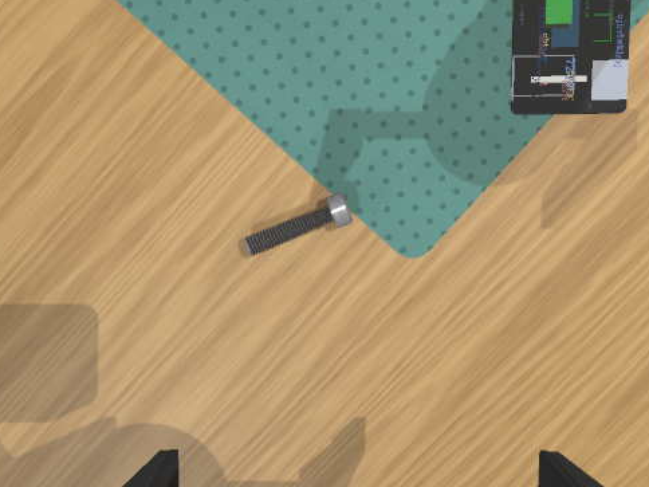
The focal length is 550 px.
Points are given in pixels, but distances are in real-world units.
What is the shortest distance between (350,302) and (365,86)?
0.335ft

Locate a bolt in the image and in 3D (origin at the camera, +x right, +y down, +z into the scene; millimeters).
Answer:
(301, 226), at (-11, -8, 252)

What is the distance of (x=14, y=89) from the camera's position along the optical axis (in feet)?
0.838

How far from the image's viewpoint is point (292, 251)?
265 millimetres

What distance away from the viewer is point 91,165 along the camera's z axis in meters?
0.260

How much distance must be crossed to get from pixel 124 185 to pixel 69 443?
0.130 m

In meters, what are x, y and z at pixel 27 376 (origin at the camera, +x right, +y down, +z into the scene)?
(-0.145, 0.065, 0.270)

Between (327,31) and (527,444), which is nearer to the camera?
(327,31)

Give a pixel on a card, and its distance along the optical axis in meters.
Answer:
[570, 47], 0.255 meters

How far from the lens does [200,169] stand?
0.854ft

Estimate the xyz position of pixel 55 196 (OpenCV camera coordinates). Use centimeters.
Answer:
(-12.7, -2.2, 26.1)

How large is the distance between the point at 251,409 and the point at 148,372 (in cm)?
5.4

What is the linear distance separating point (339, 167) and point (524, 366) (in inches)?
5.25

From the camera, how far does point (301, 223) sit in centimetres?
25.1

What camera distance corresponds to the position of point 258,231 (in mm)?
264

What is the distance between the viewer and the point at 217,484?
27.7 centimetres

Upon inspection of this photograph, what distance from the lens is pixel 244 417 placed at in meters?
0.273
